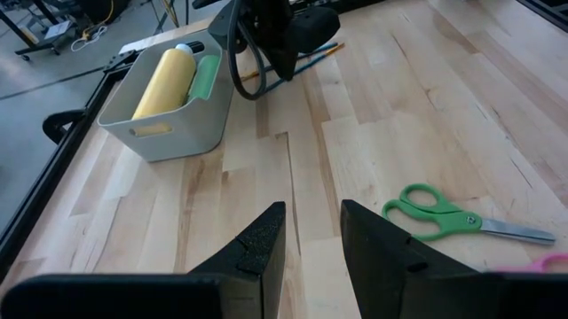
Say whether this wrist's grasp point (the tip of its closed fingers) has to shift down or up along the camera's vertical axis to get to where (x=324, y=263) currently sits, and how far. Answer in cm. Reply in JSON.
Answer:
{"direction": "down", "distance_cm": 7.1}

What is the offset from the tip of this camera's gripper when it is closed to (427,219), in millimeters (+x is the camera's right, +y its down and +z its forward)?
(113, 31, 141)

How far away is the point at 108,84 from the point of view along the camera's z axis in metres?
0.592

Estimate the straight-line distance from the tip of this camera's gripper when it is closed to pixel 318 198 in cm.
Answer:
19.0

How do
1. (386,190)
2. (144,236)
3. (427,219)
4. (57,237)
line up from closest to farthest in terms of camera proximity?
(427,219)
(386,190)
(144,236)
(57,237)

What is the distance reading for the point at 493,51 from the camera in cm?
36.6

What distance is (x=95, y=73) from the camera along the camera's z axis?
301.8 centimetres

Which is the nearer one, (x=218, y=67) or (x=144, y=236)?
(x=144, y=236)

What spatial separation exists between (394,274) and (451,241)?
21.1cm

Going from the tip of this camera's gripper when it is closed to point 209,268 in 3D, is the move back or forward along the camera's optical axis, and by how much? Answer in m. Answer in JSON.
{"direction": "back", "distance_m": 0.050}

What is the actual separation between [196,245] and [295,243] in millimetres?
106

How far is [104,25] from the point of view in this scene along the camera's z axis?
155.40 inches

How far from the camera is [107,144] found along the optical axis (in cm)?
46.5

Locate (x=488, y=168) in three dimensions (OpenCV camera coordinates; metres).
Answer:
(0.190, 0.006, 0.268)

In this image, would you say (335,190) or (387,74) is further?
(387,74)

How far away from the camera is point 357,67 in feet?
1.373

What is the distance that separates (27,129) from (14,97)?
3.195 feet

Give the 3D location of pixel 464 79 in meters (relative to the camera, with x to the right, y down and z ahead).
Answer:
(0.218, -0.102, 0.349)

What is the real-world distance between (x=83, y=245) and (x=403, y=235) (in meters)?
0.390

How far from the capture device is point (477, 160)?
27.6 centimetres

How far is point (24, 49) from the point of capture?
13.052 feet

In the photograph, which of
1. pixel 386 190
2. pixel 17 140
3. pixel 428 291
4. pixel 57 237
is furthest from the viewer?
pixel 17 140

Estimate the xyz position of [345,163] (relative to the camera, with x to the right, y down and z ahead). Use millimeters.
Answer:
(65, 1, 316)

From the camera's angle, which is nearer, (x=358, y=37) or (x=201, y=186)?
(x=201, y=186)

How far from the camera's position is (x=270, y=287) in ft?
0.231

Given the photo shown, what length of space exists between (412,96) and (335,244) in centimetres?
21.2

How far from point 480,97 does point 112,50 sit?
12.924ft
